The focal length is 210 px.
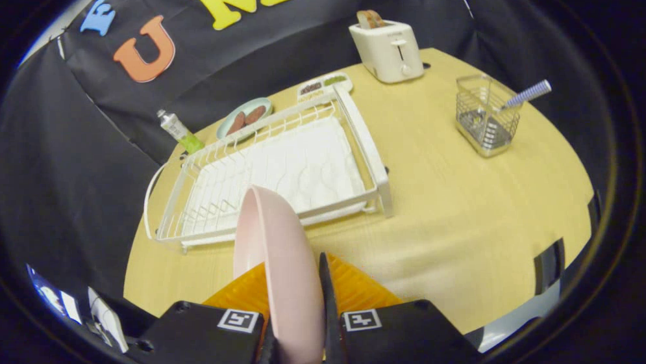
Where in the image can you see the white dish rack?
[364,149]

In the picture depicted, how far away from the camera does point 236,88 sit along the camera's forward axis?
2.299ft

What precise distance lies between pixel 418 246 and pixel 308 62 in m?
0.760

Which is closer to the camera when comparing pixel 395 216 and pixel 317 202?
pixel 395 216

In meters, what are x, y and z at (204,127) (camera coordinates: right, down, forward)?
(-0.539, -0.286, 0.815)

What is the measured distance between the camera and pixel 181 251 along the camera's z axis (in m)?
0.350

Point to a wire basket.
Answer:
[484,113]

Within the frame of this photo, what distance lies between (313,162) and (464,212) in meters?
0.259

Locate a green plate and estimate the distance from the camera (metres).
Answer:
[244, 117], 0.629 metres

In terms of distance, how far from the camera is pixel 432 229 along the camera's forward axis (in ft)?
0.717

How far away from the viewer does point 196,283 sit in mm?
284

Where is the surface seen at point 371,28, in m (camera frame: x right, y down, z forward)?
(0.139, -0.448, 0.382)

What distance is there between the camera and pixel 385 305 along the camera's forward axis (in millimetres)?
79

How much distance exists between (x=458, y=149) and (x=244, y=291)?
1.137 ft

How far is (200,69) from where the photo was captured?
0.598 meters

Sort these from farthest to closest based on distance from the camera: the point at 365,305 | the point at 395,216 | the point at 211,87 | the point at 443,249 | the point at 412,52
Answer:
the point at 211,87 → the point at 412,52 → the point at 395,216 → the point at 443,249 → the point at 365,305

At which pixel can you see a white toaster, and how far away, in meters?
(389, 50), 0.364 meters

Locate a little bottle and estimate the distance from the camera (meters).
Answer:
(179,131), 0.520 meters

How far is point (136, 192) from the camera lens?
2.211 feet

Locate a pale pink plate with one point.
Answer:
(280, 272)

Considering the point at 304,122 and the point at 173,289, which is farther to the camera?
the point at 304,122

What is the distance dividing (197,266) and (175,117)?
0.500 metres

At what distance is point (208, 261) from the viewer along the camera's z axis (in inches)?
12.20
